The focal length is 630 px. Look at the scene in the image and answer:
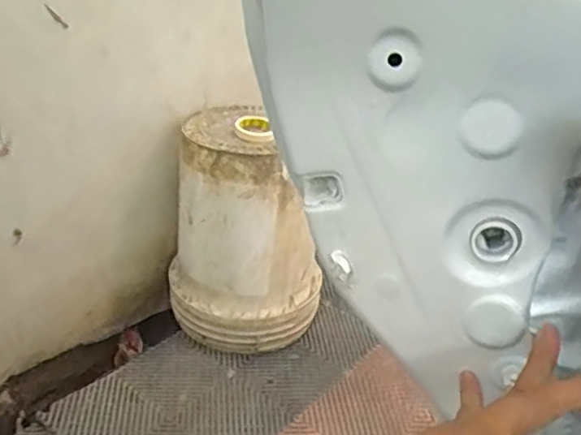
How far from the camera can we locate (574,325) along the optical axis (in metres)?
0.419

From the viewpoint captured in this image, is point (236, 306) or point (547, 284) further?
point (236, 306)

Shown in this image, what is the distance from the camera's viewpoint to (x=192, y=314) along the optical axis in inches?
59.93

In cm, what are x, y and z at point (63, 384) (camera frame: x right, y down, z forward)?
(-57.1, 42.1, 155.2)

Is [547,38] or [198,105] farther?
[198,105]

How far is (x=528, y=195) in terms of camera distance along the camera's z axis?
1.251 ft

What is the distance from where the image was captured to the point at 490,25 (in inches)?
12.84

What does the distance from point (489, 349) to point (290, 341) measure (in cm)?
117.7

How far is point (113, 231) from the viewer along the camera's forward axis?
1501 millimetres

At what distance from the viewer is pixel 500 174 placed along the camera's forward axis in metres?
0.379

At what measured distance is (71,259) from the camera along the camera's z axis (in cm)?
142.2

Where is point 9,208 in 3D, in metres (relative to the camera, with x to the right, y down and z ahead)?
(-0.583, -0.018, 1.272)

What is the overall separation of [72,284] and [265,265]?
448 mm

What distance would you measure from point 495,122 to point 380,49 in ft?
0.251

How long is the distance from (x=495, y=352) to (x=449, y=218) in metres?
0.107

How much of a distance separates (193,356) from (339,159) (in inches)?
47.77

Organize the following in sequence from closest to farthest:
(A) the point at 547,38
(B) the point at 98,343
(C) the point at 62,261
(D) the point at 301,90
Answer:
1. (A) the point at 547,38
2. (D) the point at 301,90
3. (C) the point at 62,261
4. (B) the point at 98,343

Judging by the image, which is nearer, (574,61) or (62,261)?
(574,61)

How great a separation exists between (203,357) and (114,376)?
22.1cm

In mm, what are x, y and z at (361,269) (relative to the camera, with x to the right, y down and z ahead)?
(49, 36, 440)

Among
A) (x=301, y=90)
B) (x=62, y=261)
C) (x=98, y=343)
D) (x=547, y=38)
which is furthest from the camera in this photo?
(x=98, y=343)

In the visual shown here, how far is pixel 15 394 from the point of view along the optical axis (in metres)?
1.418

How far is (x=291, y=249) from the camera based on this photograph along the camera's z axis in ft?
4.755
